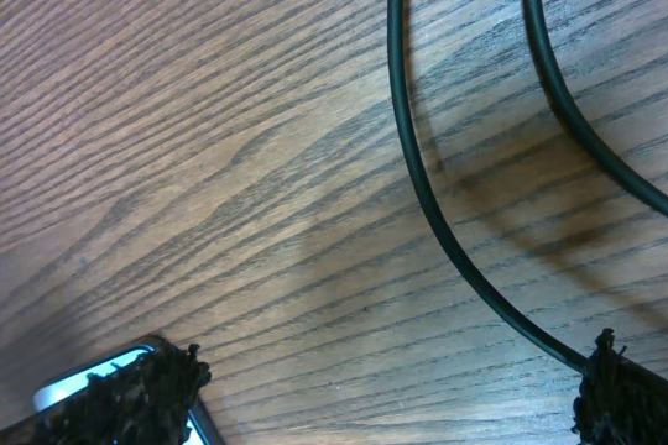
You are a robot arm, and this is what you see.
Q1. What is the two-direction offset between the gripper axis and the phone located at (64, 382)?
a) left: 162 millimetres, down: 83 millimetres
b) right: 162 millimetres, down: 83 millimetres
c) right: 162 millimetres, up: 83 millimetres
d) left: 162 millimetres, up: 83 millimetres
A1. a)

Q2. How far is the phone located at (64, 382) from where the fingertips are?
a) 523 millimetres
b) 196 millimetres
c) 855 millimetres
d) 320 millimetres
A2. b)

